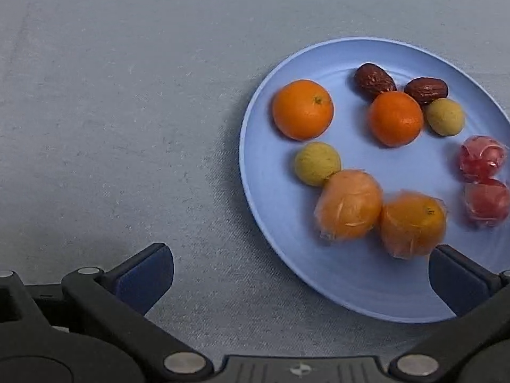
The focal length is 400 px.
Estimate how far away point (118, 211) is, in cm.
21.4
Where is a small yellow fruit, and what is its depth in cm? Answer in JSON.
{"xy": [316, 162], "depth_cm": 22.9}
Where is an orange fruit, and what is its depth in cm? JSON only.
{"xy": [302, 107], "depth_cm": 23.9}
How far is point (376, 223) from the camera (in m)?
0.230
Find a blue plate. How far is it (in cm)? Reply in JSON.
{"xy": [355, 273], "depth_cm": 21.5}
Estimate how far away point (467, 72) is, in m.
0.325
